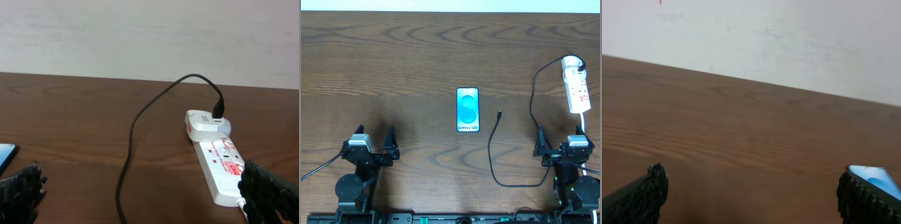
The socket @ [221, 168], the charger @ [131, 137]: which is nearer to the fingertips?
Should be the socket.
